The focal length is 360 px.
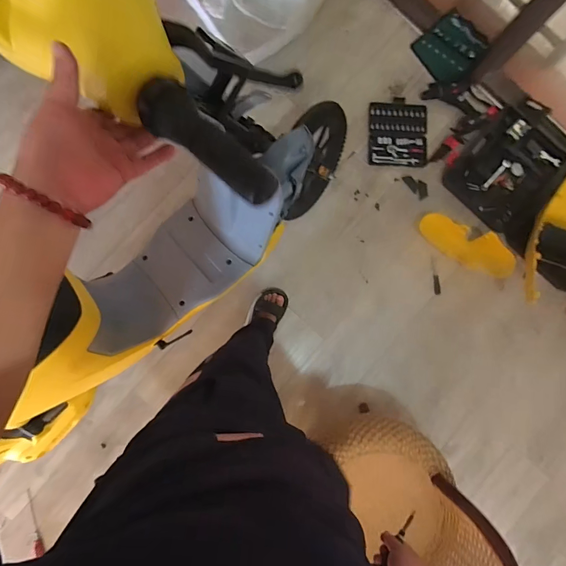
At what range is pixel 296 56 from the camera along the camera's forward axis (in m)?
1.30

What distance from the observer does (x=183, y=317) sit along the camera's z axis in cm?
105.8

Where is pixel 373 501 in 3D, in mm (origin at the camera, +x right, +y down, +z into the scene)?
(254, 612, 1022)

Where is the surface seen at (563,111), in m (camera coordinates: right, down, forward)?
(1.010, -0.617, 1.310)

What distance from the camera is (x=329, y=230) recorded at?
139.1 centimetres

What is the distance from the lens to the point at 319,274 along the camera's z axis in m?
1.40

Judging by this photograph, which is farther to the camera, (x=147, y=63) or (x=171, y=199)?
(x=171, y=199)

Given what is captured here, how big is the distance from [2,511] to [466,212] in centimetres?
195.0

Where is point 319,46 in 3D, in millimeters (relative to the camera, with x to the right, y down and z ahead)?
(129, -837, 1289)

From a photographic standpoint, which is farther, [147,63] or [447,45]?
[447,45]

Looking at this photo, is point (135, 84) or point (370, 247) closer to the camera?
point (135, 84)

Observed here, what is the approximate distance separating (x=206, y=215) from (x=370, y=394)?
86.7cm

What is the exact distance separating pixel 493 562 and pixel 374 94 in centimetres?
147.3

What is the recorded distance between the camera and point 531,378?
1.40 metres

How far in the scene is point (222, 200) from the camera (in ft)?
3.18

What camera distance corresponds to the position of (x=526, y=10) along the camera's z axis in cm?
116.3

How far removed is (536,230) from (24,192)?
4.753 feet

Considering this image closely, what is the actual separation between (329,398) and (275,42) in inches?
51.37

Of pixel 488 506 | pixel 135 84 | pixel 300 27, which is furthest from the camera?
pixel 488 506

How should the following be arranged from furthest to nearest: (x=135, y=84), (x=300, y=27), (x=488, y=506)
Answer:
(x=488, y=506), (x=300, y=27), (x=135, y=84)

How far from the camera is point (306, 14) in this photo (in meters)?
1.24

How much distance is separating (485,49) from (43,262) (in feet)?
5.33

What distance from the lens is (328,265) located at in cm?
139.7
